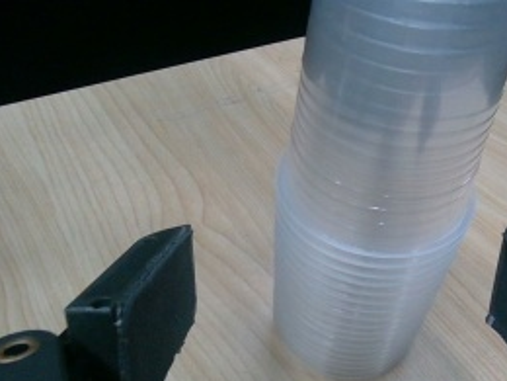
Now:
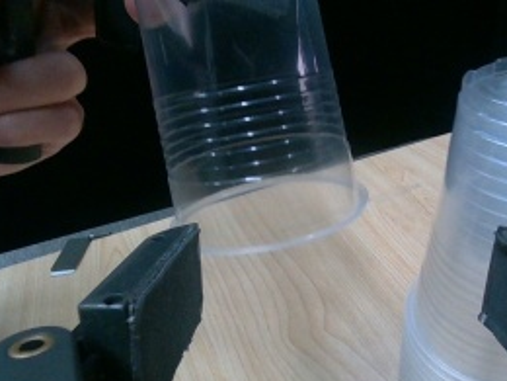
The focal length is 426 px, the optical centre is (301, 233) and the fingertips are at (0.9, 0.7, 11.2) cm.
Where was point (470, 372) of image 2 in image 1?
[349, 239]
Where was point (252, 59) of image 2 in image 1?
out of view
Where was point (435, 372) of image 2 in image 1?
[311, 245]
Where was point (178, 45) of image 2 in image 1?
out of view
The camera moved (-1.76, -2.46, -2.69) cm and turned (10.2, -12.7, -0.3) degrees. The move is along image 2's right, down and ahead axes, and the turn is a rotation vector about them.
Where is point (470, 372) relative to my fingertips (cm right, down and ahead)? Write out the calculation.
In image 1: (349, 239)
Lens distortion: small
Without the rotation = (349, 239) rotated by (-10.2, 12.7, 0.3) degrees = (451, 319)
Parallax in y = 319 - 372 = -53 px
Pixels from centre = 319 - 233 = 86 px
Depth = (focal length * move down - pixels from centre * move ahead) / parallax = (426 * (-2.46) - 86 * (-2.69)) / (-53) = (-1047.96 - (-231.34)) / (-53) = -816.62 / (-53) = 15.4 cm
Right of the camera = (x - centre x) * depth / focal length = (470 - 301) * 15.4 / 426 = 6.1 cm
Down from the camera = (y - centre y) * depth / focal length = (372 - 233) * 15.4 / 426 = 5.0 cm
Offset = (right, down, depth) - fingertips = (6.1, 5.0, 15.4) - (0.9, 0.7, 11.2) = (5.2, 4.3, 4.2) cm
Is that point where the fingertips would close? no
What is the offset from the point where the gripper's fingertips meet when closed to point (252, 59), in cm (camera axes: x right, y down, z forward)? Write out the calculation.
In image 1: out of view, so can't triangulate
Estimated depth ≈ 12.3 cm
Right of the camera = (x - centre x) * depth / focal length = (252 - 301) * 12.3 / 426 = -1.4 cm
Down from the camera = (y - centre y) * depth / focal length = (59 - 233) * 12.3 / 426 = -5.0 cm
Offset = (right, down, depth) - fingertips = (-1.4, -5.0, 12.3) - (0.9, 0.7, 11.2) = (-2.3, -5.7, 1.1) cm
Is that point where the fingertips would close? no
